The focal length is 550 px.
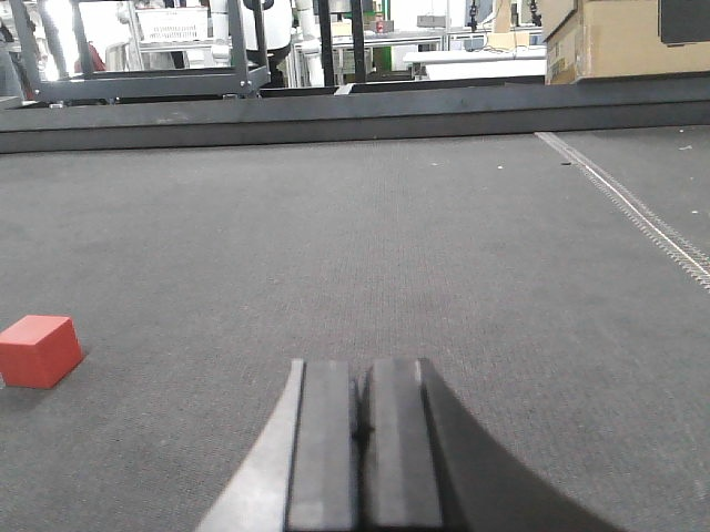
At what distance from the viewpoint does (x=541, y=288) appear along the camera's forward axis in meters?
0.45

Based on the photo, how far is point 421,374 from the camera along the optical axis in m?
0.10

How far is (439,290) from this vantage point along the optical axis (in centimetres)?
45.4

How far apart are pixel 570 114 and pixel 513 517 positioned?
0.98 metres

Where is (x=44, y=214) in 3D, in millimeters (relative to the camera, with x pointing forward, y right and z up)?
(705, -394, 43)

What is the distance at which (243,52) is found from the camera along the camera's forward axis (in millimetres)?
1658

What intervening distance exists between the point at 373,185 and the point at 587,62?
0.43 metres

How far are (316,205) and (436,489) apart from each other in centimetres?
60.7

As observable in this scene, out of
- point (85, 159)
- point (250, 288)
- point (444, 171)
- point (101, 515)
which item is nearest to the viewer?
point (101, 515)

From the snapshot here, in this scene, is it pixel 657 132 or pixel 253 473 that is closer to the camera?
pixel 253 473

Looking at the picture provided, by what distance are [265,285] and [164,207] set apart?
0.29m

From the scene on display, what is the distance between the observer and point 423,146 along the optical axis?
91.9cm

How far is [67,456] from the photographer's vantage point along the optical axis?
30.4 centimetres

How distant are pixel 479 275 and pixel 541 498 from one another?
41.2cm

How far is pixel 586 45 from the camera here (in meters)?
0.88

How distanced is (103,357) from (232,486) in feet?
1.17

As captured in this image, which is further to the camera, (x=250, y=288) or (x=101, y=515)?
(x=250, y=288)

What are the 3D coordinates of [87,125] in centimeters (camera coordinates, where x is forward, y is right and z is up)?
(101.2, -48.9, 22.4)

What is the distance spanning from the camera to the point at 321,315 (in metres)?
0.43

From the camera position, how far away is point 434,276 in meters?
0.48

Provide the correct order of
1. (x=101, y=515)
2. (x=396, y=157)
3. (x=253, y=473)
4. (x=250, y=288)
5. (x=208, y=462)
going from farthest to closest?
1. (x=396, y=157)
2. (x=250, y=288)
3. (x=208, y=462)
4. (x=101, y=515)
5. (x=253, y=473)

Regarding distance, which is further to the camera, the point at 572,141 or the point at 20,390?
the point at 572,141

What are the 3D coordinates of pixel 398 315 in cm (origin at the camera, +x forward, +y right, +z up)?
(42.2, 3.4, -5.2)
